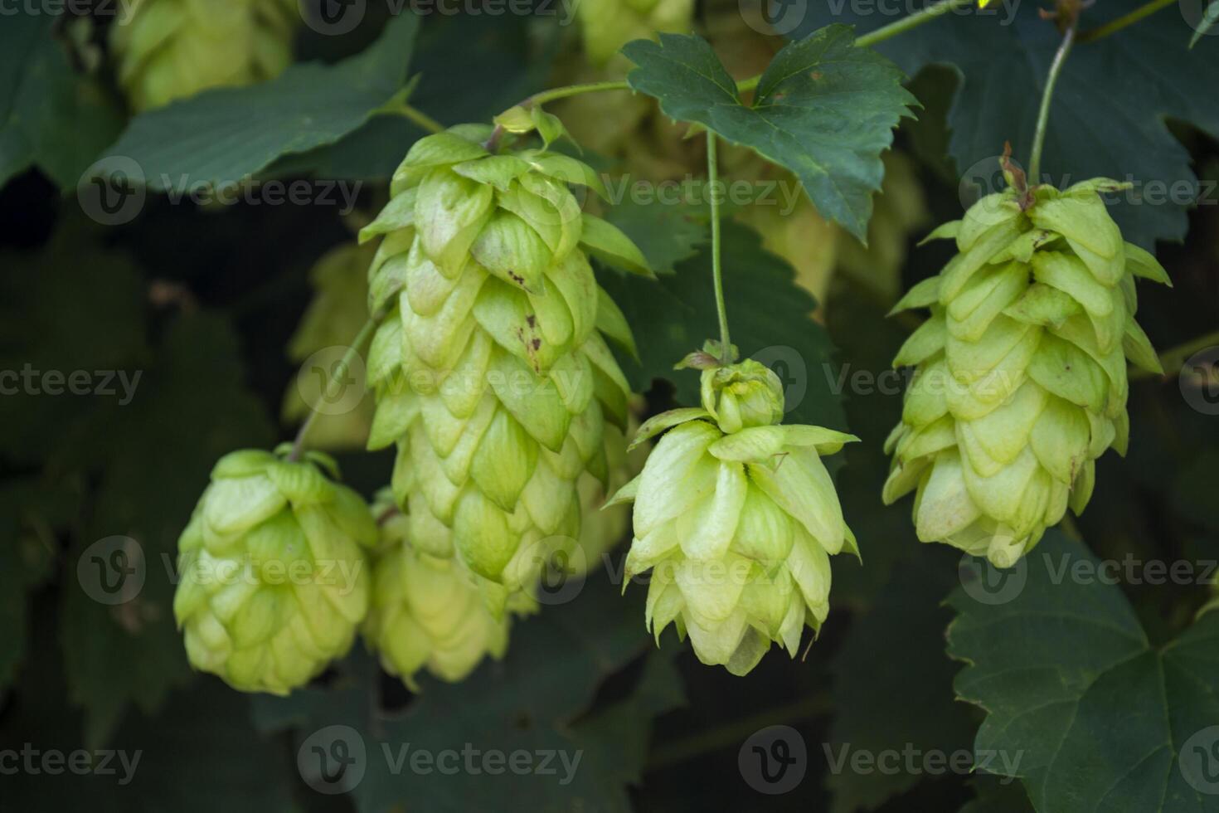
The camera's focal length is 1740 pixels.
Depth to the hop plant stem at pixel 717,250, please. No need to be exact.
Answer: 214 mm
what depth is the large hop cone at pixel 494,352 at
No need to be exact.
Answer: 212 mm
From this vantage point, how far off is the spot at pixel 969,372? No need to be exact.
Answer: 207 mm
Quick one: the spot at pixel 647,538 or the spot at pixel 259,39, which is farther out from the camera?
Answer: The spot at pixel 259,39
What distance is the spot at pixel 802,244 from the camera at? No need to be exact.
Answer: 274 mm
